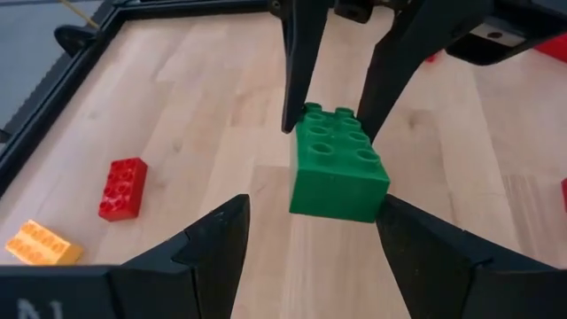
Could you tell me how far to the left or right the red block located at (x=119, y=207) is from the fingers? Reply in plain English.
Looks like 175 millimeters left.

If the end effector travels 190 millimeters straight along where it's pointed, does it stop short of the red block located at (x=119, y=207)? Return a boolean.
false

